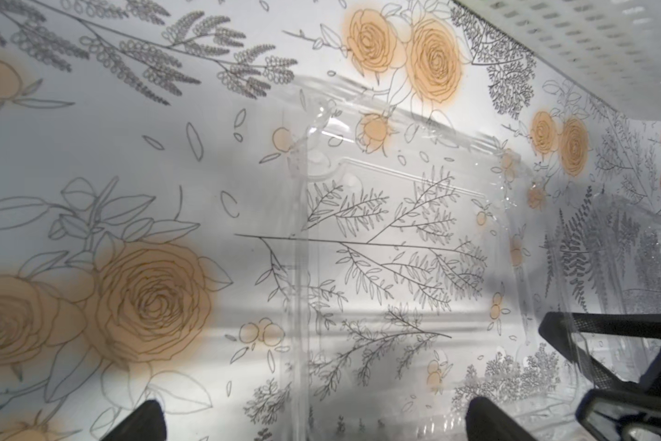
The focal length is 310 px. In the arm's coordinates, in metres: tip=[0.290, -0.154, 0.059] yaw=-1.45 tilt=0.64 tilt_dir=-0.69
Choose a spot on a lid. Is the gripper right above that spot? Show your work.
Lid: at (392, 256)
Where the gripper would land: (264, 358)
Offset right in the picture ≈ 0.068 m
Offset up in the picture ≈ 0.037 m
Picture right, in the arm's axes = (cos(yaw), sin(yaw)) = (cos(-1.45), sin(-1.45)) = (0.121, -0.993)
Picture up, in the arm's axes = (-sin(yaw), cos(yaw)) = (0.993, 0.121)
Move = offset right × picture right + offset up × picture up = 0.068 × (0.121, -0.993) + 0.037 × (0.993, 0.121) = (0.045, -0.063) m
Goal = tip + move = (0.290, -0.154) + (0.045, -0.063) = (0.335, -0.217) m
Length of the move = √(0.045² + (-0.063)²) = 0.077 m
Lined up (within 0.02 m)? 0.077 ≥ 0.02, so no
